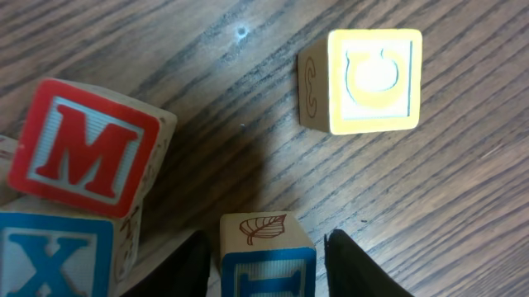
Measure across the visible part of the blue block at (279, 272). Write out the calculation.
Real span ≈ 2.9 cm
Edges: (221, 272), (315, 272)
Span in the image = 315 − 221 = 94 px
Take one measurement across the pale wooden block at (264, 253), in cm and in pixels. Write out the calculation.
Real span ≈ 2.9 cm
Edges: (221, 254), (315, 253)
Span in the image = √((315 − 221)² + (254 − 253)²) = 94 px
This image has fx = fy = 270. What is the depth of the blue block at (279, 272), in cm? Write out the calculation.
Distance = focal length × real span / span in the image = 270 × 2.9 / 94 = 8.3 cm
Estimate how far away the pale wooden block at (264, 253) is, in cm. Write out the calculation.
Distance = focal length × real span / span in the image = 270 × 2.9 / 94 = 8.3 cm
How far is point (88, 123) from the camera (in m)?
0.069
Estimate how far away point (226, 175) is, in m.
0.109
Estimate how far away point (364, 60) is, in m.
0.078
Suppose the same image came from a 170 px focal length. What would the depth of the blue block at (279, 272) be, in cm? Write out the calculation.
Distance = focal length × real span / span in the image = 170 × 2.9 / 94 = 5.2 cm
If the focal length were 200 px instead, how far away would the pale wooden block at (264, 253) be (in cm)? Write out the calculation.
Distance = focal length × real span / span in the image = 200 × 2.9 / 94 = 6.2 cm
